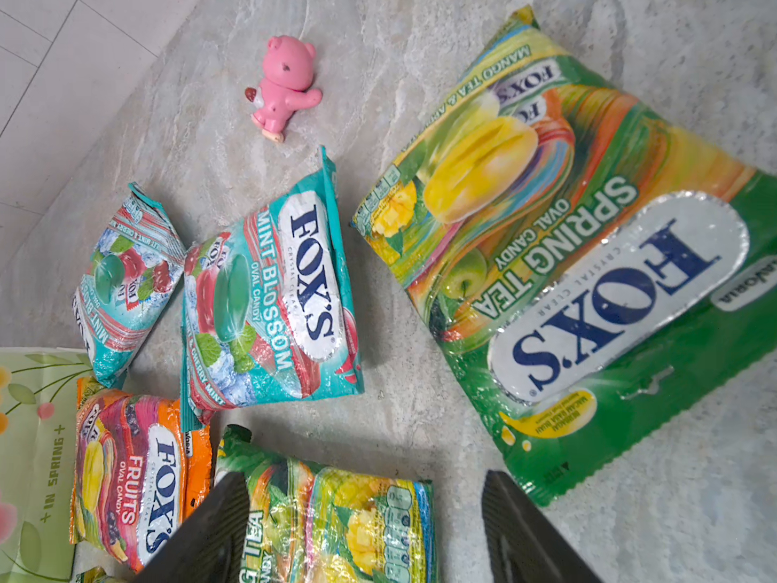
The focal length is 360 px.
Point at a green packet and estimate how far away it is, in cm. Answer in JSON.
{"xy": [606, 263], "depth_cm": 14.1}
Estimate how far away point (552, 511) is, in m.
0.155
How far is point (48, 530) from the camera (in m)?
0.310
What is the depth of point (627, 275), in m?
0.138
